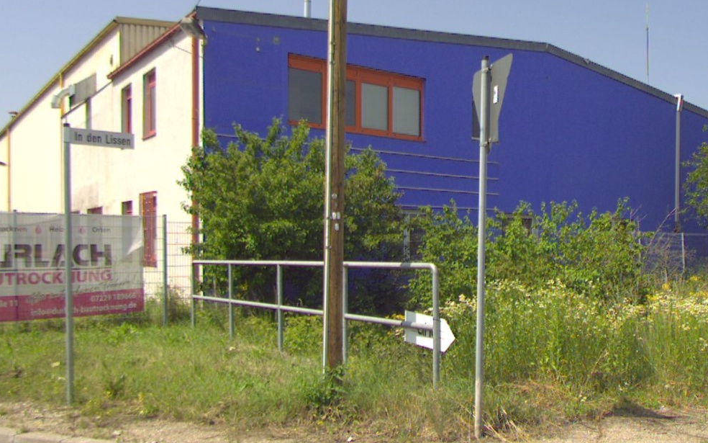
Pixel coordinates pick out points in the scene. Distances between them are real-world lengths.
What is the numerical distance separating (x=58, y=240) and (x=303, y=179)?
4.29 meters

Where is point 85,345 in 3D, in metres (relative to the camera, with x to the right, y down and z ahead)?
(-3.56, 1.60, 9.80)

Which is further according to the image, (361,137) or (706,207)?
(706,207)

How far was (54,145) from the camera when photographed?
30.4m

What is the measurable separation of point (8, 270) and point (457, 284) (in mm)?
7684

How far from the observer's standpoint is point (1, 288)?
1227cm

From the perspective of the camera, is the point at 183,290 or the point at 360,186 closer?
the point at 183,290

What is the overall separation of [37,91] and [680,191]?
27030 mm

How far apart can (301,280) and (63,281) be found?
4539 millimetres

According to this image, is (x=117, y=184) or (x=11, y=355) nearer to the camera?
(x=11, y=355)

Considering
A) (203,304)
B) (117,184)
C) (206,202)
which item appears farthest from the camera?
(117,184)

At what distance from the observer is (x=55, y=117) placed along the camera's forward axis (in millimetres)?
30288

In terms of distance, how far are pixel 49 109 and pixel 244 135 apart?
19.6 meters

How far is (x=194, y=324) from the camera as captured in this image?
1237 cm

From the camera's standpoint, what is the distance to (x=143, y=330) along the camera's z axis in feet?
41.5

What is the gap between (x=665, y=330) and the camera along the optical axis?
7990 mm

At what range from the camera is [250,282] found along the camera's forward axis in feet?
46.3

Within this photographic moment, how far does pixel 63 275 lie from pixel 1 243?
1058 millimetres

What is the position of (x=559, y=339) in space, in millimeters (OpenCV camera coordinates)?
(2148, 1188, 7261)

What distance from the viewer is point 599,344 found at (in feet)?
26.2

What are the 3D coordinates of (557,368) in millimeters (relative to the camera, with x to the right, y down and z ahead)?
(2189, 1524, 7469)

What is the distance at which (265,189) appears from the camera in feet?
45.4

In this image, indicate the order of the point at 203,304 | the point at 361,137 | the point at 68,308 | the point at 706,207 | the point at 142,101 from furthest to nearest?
the point at 706,207 → the point at 142,101 → the point at 361,137 → the point at 203,304 → the point at 68,308
